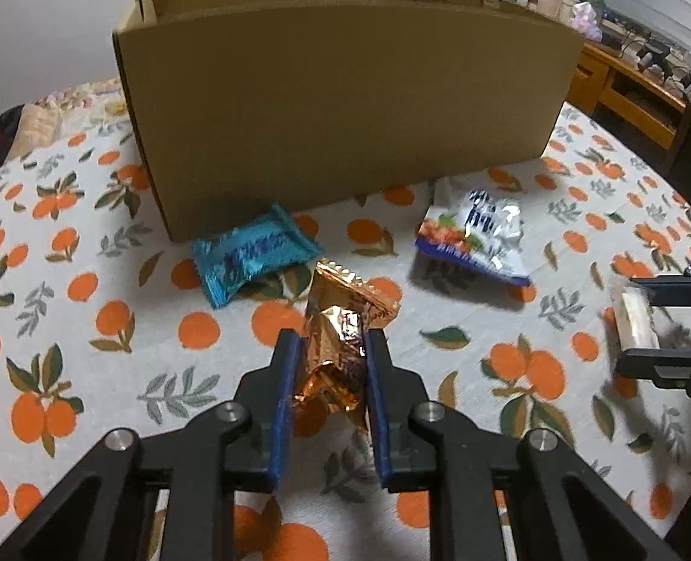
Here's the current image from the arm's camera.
The range from the camera to the open cardboard box seen at (338, 86) is 15.8 centimetres.
The range from the camera to the orange-print tablecloth seen at (97, 327) is 15.6 centimetres.
The range from the camera to the wooden desk seen at (634, 86) is 91.9 centimetres.
The range from the camera to the blue snack packet seen at (254, 255) is 17.4 centimetres.
The range from the camera to the point at (211, 46) is 11.8 centimetres.
